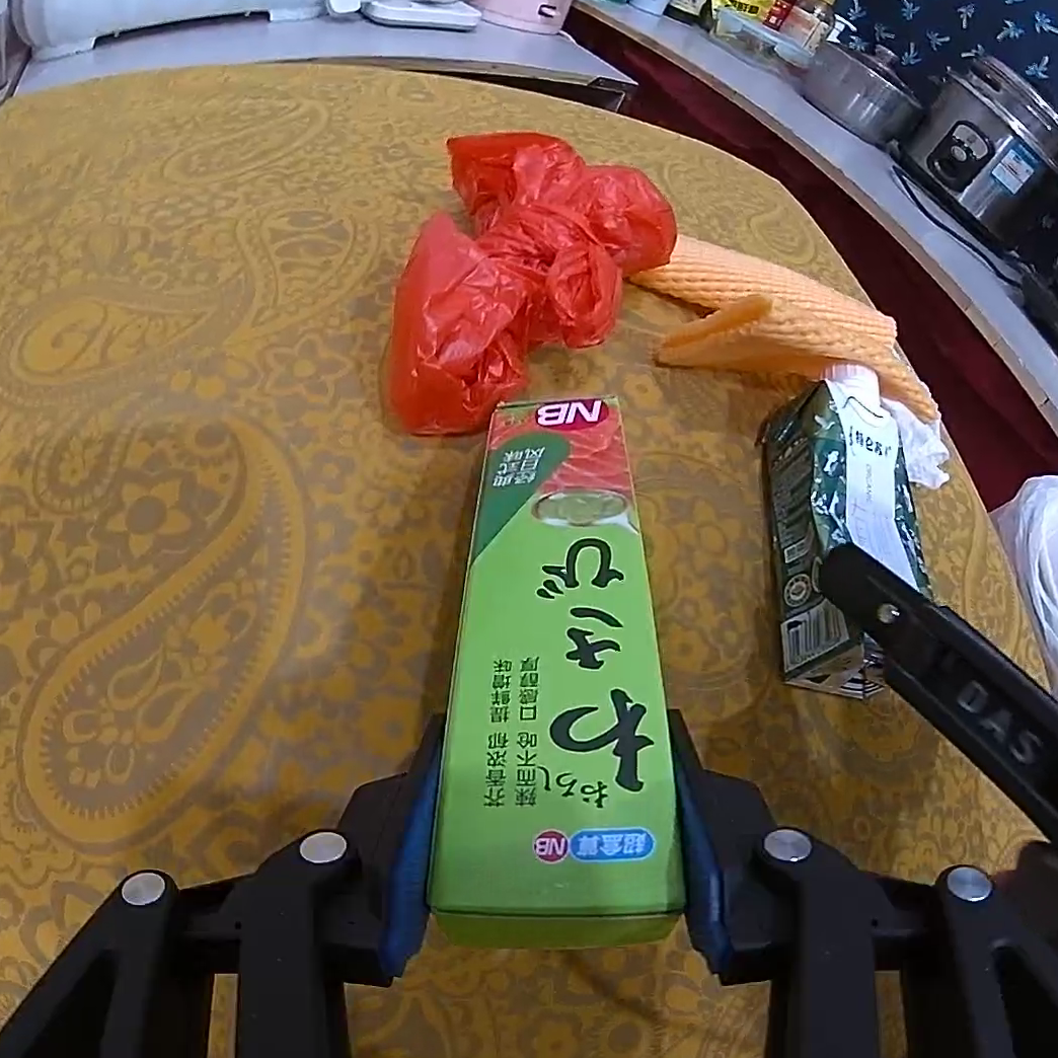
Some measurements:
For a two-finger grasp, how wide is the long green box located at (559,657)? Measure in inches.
The long green box located at (559,657): about 1.5 in.

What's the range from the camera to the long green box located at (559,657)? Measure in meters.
It's 0.114 m away.

